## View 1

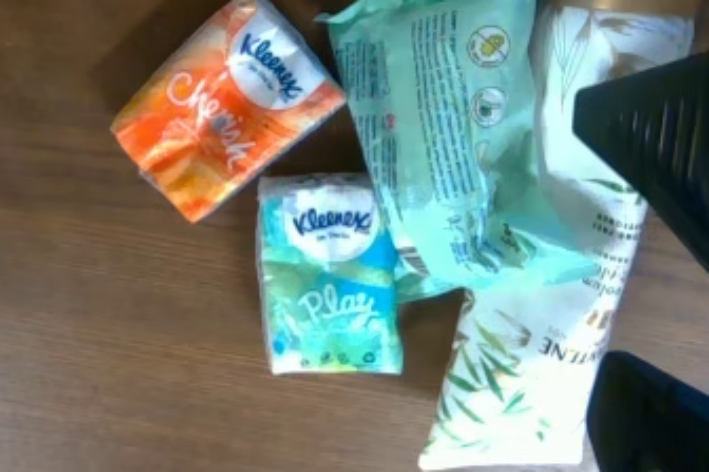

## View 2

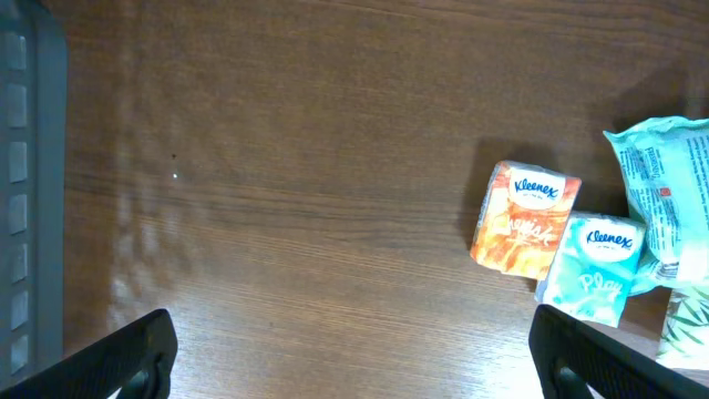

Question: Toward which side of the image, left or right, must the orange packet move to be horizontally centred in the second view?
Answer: Left

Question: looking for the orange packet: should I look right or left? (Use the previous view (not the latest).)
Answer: Left

